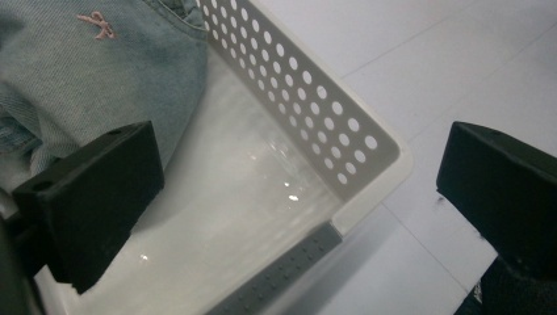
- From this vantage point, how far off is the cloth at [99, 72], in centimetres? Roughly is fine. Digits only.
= 15
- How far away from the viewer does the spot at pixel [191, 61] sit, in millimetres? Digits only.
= 222
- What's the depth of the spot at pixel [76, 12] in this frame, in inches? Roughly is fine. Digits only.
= 6
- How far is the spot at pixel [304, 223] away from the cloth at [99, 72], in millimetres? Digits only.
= 160
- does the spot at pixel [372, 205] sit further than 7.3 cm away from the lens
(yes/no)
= Yes
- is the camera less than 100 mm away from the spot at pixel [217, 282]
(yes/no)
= No
